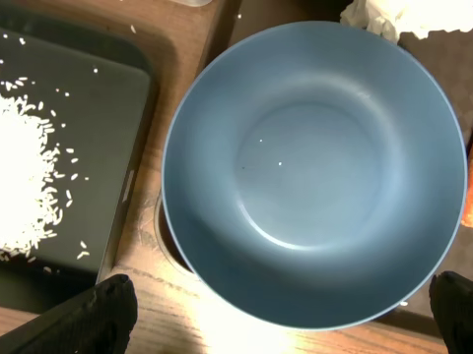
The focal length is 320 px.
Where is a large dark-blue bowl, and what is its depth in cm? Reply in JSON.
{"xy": [314, 166], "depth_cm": 25.2}
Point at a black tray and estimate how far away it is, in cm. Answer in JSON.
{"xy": [104, 112], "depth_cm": 23.6}
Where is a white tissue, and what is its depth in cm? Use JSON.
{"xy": [391, 18], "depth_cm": 23.5}
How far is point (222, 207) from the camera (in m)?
0.24
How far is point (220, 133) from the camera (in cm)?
23.1
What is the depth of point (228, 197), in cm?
24.3
